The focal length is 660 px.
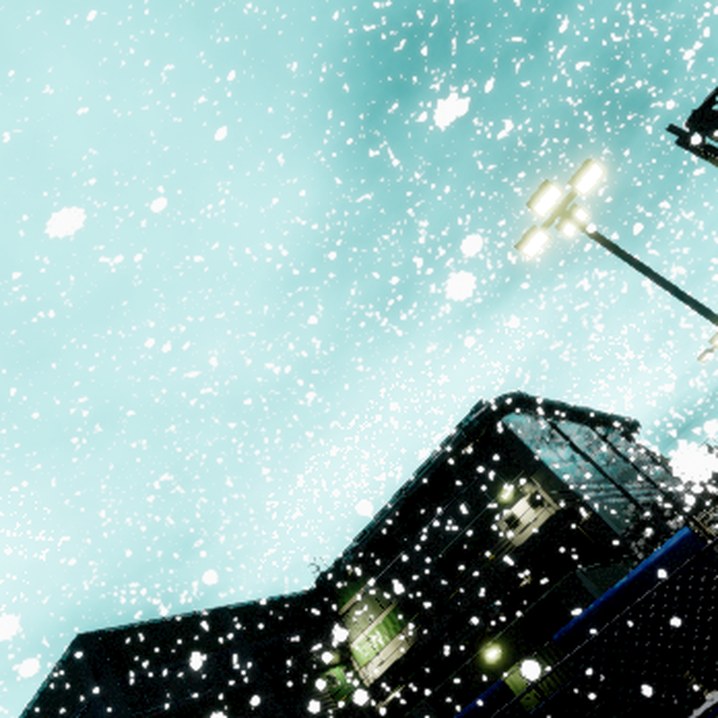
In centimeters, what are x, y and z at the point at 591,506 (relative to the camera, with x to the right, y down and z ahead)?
(1047, 699, 3195)

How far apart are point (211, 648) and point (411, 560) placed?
11.8 meters

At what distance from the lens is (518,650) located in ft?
80.6

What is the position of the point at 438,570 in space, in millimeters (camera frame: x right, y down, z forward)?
(4013, 11381, 35323)

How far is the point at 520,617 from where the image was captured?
24591 millimetres

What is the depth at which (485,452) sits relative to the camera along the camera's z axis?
3505cm

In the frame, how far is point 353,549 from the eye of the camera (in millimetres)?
36802

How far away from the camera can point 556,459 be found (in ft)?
119

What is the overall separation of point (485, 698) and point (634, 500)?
24749 mm

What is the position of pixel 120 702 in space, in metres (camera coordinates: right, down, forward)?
(-10.10, 14.58, 25.85)

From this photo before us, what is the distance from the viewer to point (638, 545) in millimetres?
32322

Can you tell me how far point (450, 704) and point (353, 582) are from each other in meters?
13.3

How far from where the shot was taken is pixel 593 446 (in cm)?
4418

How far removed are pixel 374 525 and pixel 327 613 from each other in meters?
7.28

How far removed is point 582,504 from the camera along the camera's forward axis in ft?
104

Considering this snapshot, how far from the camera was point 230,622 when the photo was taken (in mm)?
33589
